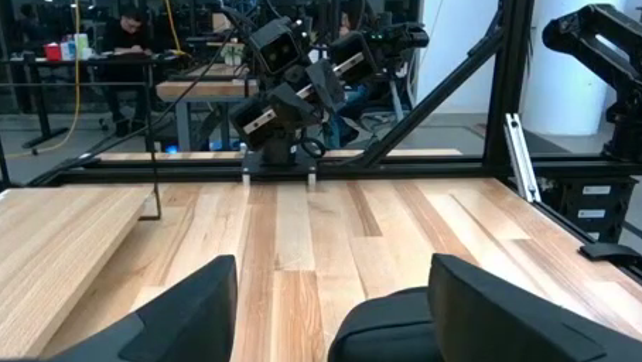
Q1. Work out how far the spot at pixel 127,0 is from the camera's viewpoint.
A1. Approximately 3.815 metres.

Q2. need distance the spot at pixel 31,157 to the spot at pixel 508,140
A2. Approximately 3.798 metres.

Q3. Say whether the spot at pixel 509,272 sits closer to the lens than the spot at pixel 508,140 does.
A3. Yes.

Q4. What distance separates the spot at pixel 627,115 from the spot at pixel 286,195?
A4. Approximately 0.583 metres.

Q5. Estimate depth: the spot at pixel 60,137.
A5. Approximately 4.026 metres.

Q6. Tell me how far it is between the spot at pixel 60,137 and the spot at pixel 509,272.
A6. Approximately 4.400 metres.

